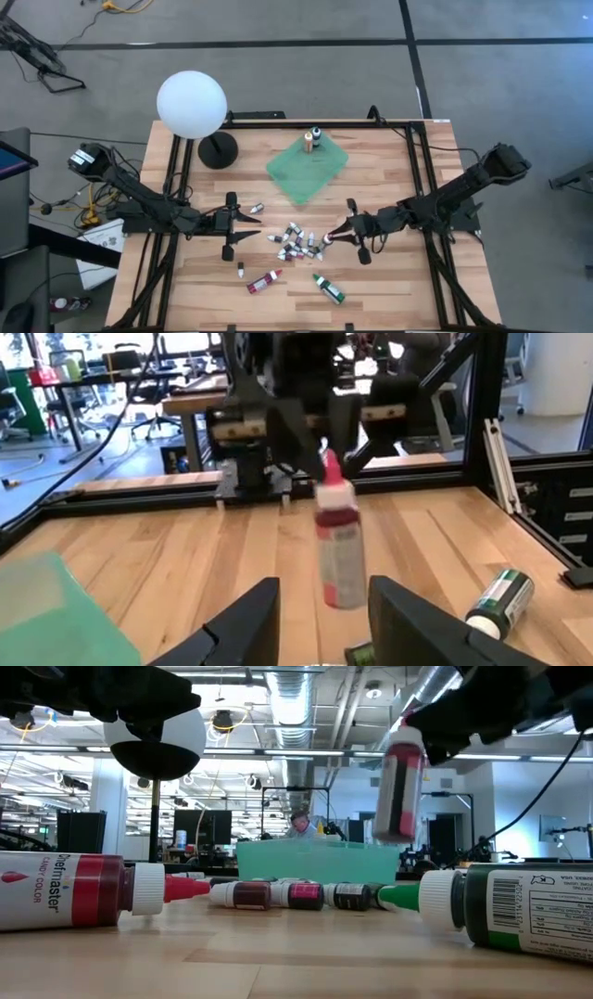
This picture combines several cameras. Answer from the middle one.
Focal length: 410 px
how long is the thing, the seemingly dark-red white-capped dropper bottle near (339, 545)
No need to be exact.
5 inches
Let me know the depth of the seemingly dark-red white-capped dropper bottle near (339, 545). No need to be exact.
12 inches
